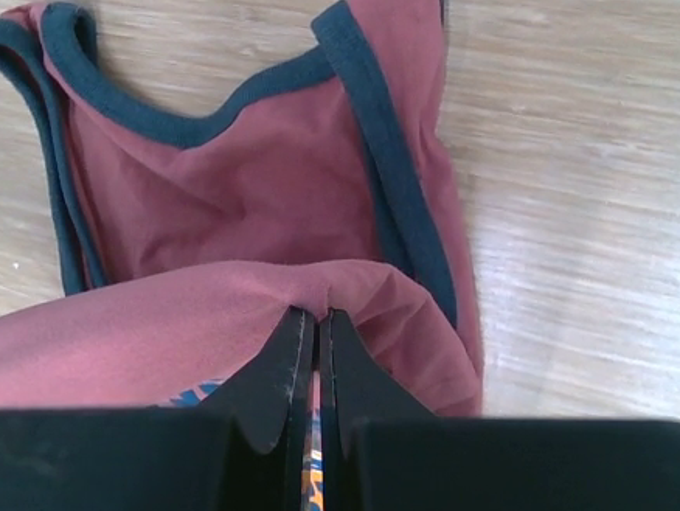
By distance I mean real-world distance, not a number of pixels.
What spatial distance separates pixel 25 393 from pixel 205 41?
173 mm

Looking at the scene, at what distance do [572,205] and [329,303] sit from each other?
15.2 centimetres

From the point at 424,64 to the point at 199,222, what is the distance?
13.6 cm

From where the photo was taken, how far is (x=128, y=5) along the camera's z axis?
290 mm

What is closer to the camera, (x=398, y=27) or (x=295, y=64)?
(x=398, y=27)

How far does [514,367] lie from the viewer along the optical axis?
0.28 metres

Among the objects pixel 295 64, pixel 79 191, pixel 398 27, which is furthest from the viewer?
pixel 79 191

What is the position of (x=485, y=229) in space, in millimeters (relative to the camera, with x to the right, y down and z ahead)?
(64, -12, 268)

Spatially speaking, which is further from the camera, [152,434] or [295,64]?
[295,64]

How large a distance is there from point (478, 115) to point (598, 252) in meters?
0.08

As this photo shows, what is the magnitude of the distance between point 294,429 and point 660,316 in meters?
0.23

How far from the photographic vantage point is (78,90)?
296 millimetres

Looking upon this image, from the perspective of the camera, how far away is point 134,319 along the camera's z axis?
0.18 m

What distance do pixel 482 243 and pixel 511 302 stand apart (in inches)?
1.18

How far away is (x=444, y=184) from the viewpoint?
26.1cm

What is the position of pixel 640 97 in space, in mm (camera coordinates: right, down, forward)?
(116, -61, 235)

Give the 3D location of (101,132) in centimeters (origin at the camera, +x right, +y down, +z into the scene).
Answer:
(-12.1, -6.2, 30.5)

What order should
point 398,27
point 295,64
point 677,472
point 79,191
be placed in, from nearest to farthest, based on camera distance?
point 677,472, point 398,27, point 295,64, point 79,191

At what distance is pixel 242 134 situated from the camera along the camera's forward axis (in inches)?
10.95

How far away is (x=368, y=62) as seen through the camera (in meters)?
0.24

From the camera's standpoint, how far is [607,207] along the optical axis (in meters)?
0.25

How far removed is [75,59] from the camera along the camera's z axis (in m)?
0.29

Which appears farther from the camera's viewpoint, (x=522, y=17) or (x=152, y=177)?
(x=152, y=177)
